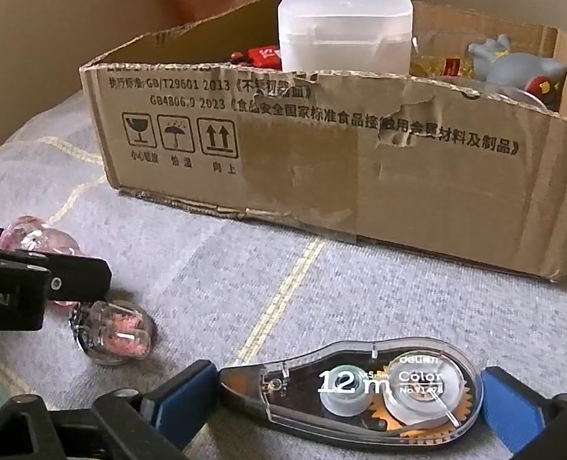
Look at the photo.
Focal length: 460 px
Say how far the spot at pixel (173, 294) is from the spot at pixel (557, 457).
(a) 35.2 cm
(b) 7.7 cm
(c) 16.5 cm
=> c
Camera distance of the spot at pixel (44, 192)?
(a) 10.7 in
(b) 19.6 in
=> a
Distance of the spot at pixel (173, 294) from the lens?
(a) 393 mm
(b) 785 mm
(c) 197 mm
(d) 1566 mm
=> c
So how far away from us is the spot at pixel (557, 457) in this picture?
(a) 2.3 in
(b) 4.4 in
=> a
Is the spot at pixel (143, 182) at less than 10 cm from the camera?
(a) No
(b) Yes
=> a
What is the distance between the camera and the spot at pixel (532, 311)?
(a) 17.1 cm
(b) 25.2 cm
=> a
